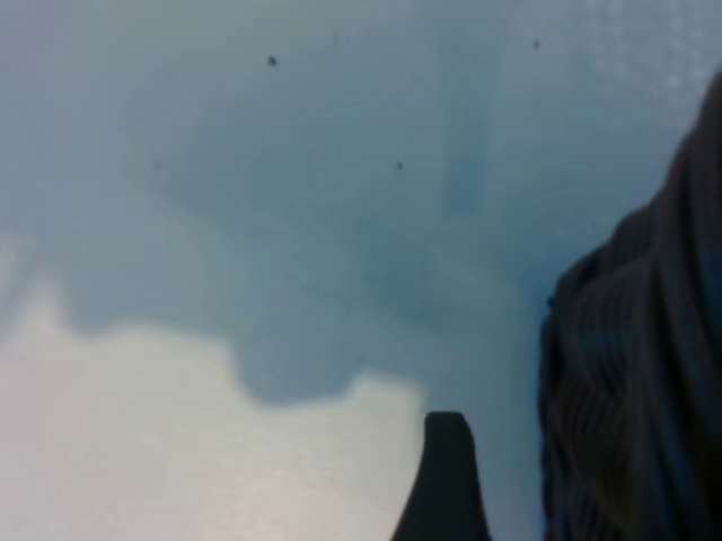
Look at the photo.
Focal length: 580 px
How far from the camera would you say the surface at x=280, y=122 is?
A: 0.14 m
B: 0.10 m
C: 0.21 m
A: 0.14 m
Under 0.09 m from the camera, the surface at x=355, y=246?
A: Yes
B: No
B: No
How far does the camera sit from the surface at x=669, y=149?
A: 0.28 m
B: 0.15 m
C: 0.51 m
B: 0.15 m
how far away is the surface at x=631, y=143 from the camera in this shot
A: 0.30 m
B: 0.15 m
B: 0.15 m
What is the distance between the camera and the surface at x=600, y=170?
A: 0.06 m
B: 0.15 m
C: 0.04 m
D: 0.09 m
B: 0.15 m
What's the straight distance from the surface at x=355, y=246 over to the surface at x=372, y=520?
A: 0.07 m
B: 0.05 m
A: 0.07 m
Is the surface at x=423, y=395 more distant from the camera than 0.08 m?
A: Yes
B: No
A: Yes
